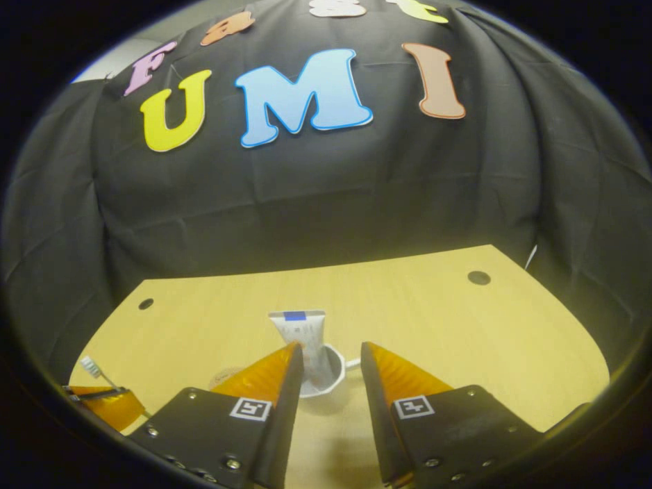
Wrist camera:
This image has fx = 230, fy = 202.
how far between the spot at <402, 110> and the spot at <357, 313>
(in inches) 22.0 inches.
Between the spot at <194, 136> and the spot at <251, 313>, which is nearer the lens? The spot at <251, 313>.
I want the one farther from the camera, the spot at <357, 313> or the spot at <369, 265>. The spot at <369, 265>.
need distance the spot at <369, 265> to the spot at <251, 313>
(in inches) 12.0 inches.
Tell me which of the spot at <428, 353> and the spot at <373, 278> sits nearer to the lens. The spot at <428, 353>.
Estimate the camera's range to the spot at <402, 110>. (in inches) 18.0 inches.
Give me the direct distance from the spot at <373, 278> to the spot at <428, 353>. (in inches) 9.4 inches.
